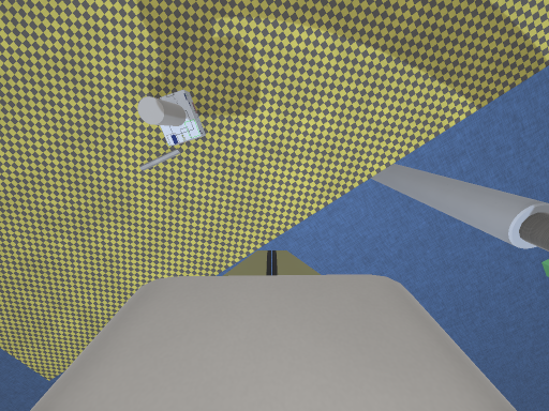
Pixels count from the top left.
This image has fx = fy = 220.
<question>What depth does the camera see the surface at (262,157) at? No need to be exact.</question>
<answer>372 mm</answer>
<question>At what distance from the camera does the cylinder at (161,111) appear? No need to be exact.</question>
<answer>260 mm</answer>
<question>If you measured straight from the cylinder at (161,111) to the box at (190,123) with a ruler, what would you get? No need to be exact.</question>
<answer>71 mm</answer>
<question>Estimate depth: the box at (190,123). No need to be exact.</question>
<answer>330 mm</answer>
